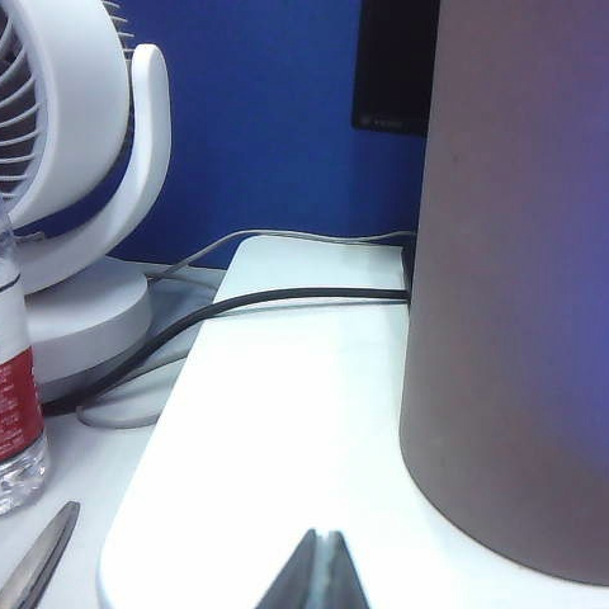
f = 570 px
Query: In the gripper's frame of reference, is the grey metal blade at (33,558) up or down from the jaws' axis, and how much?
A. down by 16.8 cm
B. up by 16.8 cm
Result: A. down by 16.8 cm
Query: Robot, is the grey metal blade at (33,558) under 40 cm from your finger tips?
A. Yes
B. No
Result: A. Yes
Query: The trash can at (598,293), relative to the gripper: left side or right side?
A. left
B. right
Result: B. right
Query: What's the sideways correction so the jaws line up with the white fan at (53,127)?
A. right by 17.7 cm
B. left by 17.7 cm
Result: B. left by 17.7 cm
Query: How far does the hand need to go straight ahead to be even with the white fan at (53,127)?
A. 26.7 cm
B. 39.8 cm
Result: A. 26.7 cm
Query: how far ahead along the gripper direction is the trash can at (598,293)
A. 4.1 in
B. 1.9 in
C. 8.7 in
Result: A. 4.1 in
